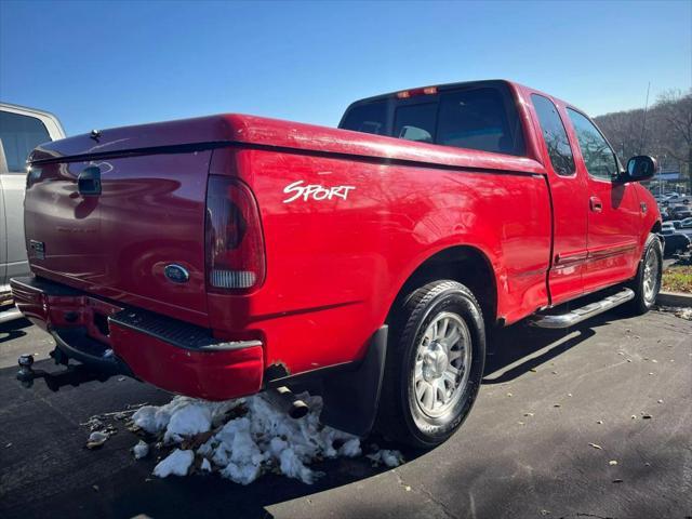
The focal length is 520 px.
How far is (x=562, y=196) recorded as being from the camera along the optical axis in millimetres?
3846

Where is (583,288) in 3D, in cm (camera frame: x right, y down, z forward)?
(202, 24, 442)

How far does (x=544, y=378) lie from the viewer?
13.3ft

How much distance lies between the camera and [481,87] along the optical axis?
402 cm

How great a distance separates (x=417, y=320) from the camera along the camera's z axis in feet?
8.72

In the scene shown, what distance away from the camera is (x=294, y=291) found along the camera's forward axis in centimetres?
208

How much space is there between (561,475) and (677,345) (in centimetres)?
301

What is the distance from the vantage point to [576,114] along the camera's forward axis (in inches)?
183

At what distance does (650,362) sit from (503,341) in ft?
4.07

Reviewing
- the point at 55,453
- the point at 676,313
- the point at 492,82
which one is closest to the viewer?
the point at 55,453

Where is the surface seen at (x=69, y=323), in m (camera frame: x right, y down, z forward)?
(-1.49, 0.35, 2.80)

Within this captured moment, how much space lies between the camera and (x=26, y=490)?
8.32 ft

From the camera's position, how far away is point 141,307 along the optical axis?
239 centimetres

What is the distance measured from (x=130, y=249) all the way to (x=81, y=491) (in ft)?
4.00

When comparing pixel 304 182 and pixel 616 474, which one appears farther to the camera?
pixel 616 474

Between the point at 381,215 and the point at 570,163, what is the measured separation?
8.16 ft

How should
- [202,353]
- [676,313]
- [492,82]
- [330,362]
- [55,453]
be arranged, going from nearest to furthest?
[202,353] < [330,362] < [55,453] < [492,82] < [676,313]

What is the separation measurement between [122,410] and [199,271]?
1.93 metres

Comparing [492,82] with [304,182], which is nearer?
[304,182]

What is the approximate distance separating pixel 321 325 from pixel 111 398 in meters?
2.19

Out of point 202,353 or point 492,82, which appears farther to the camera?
point 492,82

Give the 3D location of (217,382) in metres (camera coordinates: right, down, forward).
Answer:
(-0.48, 0.46, 1.95)

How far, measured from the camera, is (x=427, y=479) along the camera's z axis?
8.56 ft
